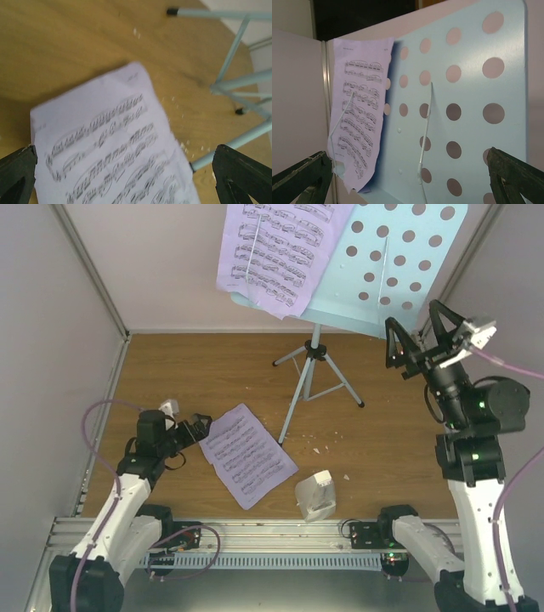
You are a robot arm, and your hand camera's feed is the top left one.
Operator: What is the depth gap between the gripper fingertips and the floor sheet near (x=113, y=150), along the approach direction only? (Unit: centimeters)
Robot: Roughly 11 cm.
